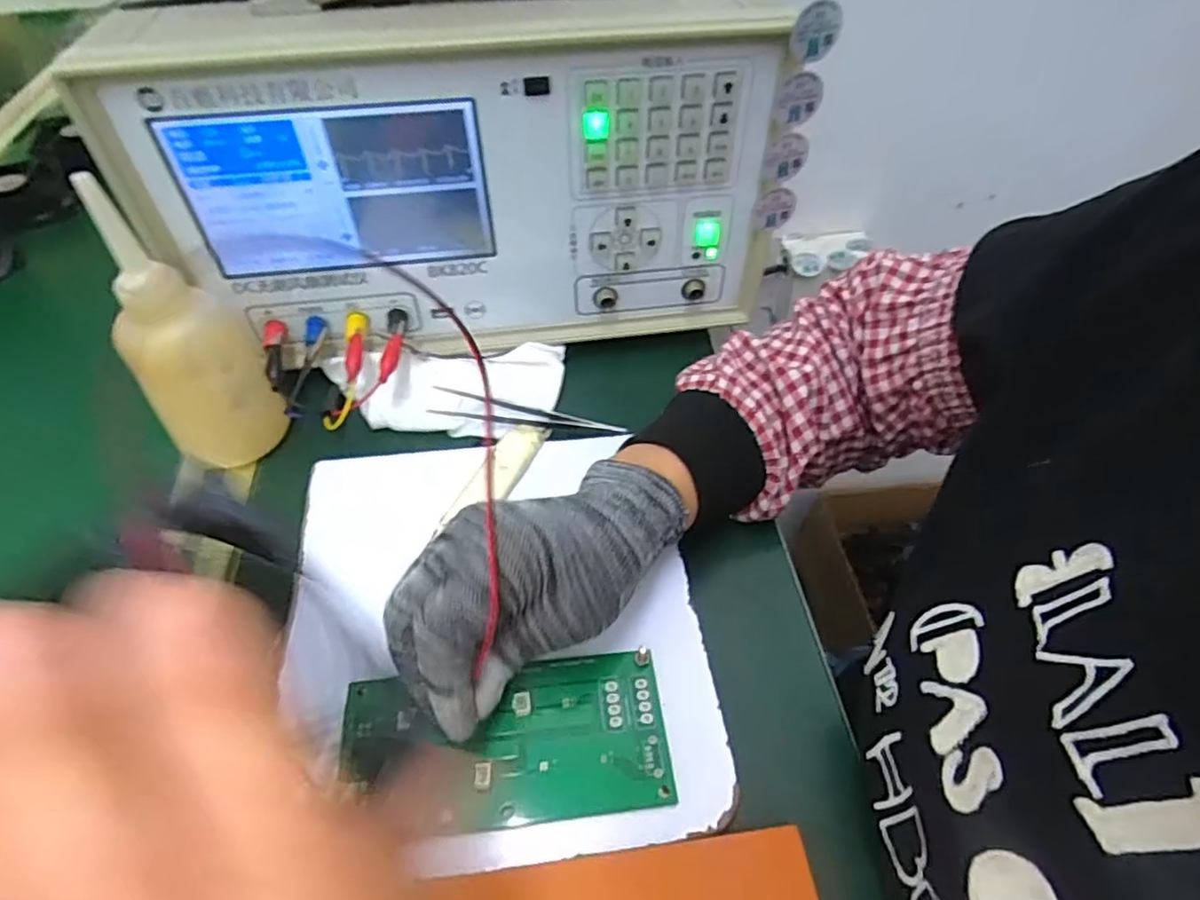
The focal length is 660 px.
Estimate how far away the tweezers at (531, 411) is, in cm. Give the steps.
Edge pixels: (433, 388), (624, 427)
Real span parallel to the image plane ≈ 12.0 cm
Span in the image = sqrt((624 - 433)^2 + (427 - 388)^2) = 195 px
Depth = focal length * real span / span in the image = 660 * 12.0 / 195 = 40.6 cm
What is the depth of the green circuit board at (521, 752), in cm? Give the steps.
Edge pixels: (340, 765), (665, 728)
Real span parallel to the image plane ≈ 13.7 cm
Span in the image = sqrt((665 - 340)^2 + (765 - 728)^2) = 327 px
Depth = focal length * real span / span in the image = 660 * 13.7 / 327 = 27.7 cm
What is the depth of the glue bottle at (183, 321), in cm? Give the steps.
Edge pixels: (80, 172), (258, 461)
Real span parallel to the image plane ≈ 18.2 cm
Span in the image = sqrt((258 - 80)^2 + (461 - 172)^2) = 339 px
Depth = focal length * real span / span in the image = 660 * 18.2 / 339 = 35.4 cm
